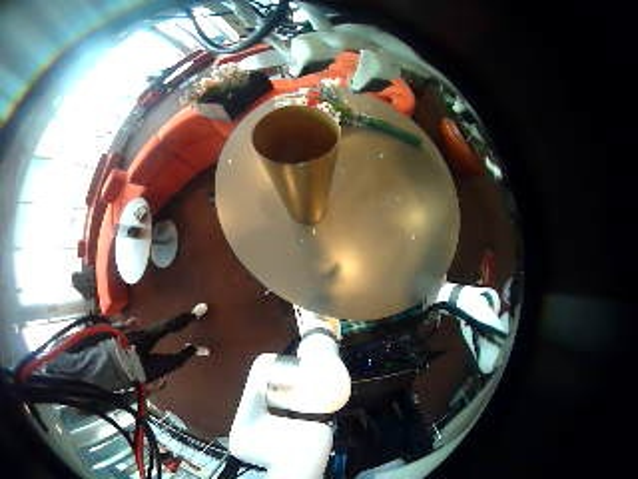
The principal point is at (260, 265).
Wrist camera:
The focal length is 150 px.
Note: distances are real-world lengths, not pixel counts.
The distance of point (385, 328) from point (280, 228) is about 48.3 cm.
Point (280, 228) has a depth from the camera of 41.9 cm.
As far as I can tell, point (196, 224) is 147.2 cm from the camera.
Taking depth into account, point (196, 224) and point (361, 160) are 150.3 cm apart.
The distance between the lens and point (361, 160) is 32.5 cm.
Point (341, 292) sits 36.8 cm from the camera.
The camera is separated from point (371, 264) by 33.8 cm.
